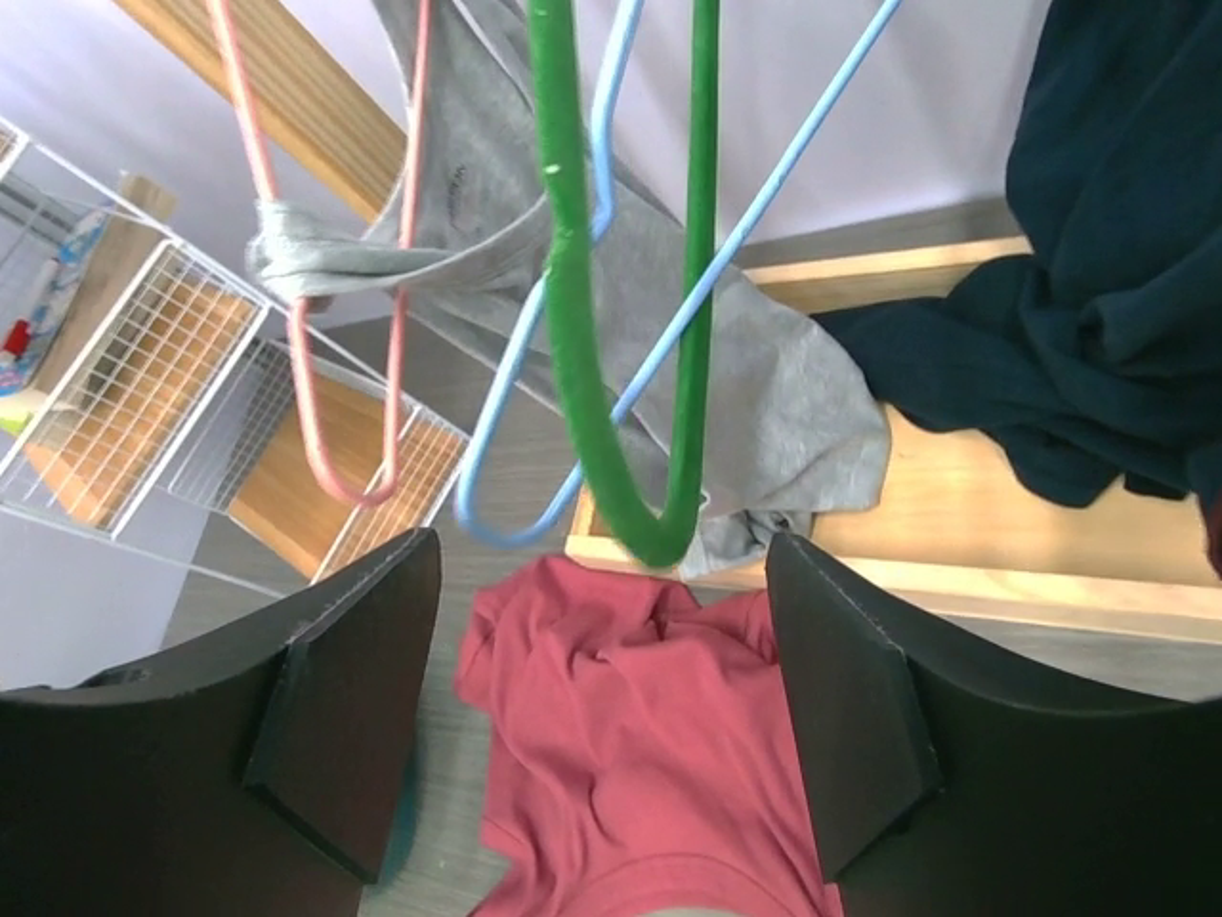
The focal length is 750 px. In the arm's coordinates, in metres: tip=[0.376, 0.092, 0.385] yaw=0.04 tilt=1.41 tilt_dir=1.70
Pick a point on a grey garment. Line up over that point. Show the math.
Grey garment: at (802, 402)
Spot straight below the gripper: (605, 551)
Offset right in the image ≈ -0.020 m (as if seen from straight overhead; perspective puts the point's pixel right of the landing spot)
Offset up in the image ≈ 0.213 m
Image right, in the arm's axes = (cos(yaw), sin(yaw)) = (cos(0.04), sin(0.04)) = (0.999, 0.040)
Image up, in the arm's axes = (-sin(yaw), cos(yaw)) = (-0.040, 0.999)
Move = offset right × image right + offset up × image up = -0.020 × (0.999, 0.040) + 0.213 × (-0.040, 0.999) = (-0.029, 0.212) m
Goal = tip + move = (0.376, 0.092) + (-0.029, 0.212) = (0.347, 0.304) m
Length of the move = √((-0.029)² + 0.212²) = 0.214 m
Lined up to begin with (within 0.02 m)? 0.214 ≥ 0.02, so no
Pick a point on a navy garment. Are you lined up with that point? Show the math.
Navy garment: at (1108, 287)
Spot straight below the gripper: (605, 551)
Offset right in the image ≈ 0.143 m
Offset up in the image ≈ 0.178 m
Image right, in the arm's axes = (cos(yaw), sin(yaw)) = (cos(0.04), sin(0.04)) = (0.999, 0.040)
Image up, in the arm's axes = (-sin(yaw), cos(yaw)) = (-0.040, 0.999)
Move = offset right × image right + offset up × image up = 0.143 × (0.999, 0.040) + 0.178 × (-0.040, 0.999) = (0.136, 0.184) m
Goal = tip + move = (0.376, 0.092) + (0.136, 0.184) = (0.512, 0.276) m
Length of the move = √(0.136² + 0.184²) = 0.229 m
Lined up (within 0.02 m)? 0.229 ≥ 0.02, so no
